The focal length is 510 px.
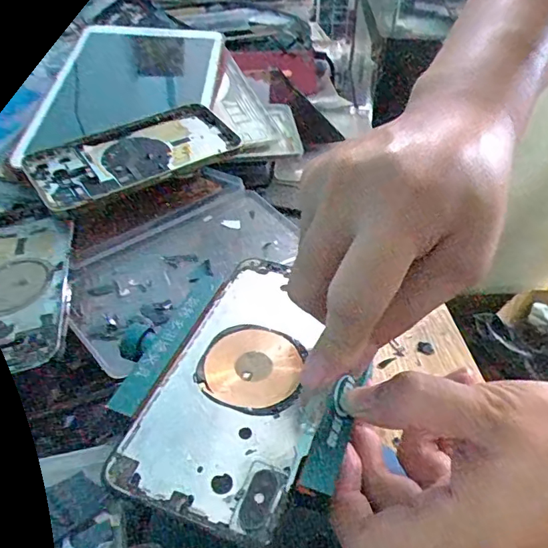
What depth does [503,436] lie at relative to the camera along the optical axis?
0.663 ft

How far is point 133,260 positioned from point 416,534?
0.245 meters

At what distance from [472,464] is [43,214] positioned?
1.044 feet

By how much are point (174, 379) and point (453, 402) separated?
12.6cm

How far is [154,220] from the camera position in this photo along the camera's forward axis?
374mm

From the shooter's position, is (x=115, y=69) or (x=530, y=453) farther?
(x=115, y=69)

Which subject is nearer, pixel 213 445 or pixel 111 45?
pixel 213 445

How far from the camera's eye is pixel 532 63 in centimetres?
27.1

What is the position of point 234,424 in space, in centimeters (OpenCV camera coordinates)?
(-1.7, 6.7, 22.6)

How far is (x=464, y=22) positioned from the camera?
313 millimetres

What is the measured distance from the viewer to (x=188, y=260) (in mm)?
363

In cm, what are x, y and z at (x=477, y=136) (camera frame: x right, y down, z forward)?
(9.5, -6.4, 23.8)

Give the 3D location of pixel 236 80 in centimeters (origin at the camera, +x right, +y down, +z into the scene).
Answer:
(-4.2, -21.3, 56.2)

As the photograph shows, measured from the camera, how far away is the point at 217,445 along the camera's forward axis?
21.8cm

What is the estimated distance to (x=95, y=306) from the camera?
0.322 metres

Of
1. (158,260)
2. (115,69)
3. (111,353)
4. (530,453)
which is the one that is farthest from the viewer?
(115,69)

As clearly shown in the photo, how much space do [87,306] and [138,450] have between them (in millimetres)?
133

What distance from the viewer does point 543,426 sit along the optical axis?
20.4cm

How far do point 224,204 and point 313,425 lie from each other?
228 millimetres

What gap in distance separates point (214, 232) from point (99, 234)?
0.271 ft

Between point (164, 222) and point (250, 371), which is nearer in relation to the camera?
point (250, 371)

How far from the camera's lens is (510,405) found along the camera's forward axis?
0.210m

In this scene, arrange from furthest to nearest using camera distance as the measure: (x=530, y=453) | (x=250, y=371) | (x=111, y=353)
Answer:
1. (x=111, y=353)
2. (x=250, y=371)
3. (x=530, y=453)
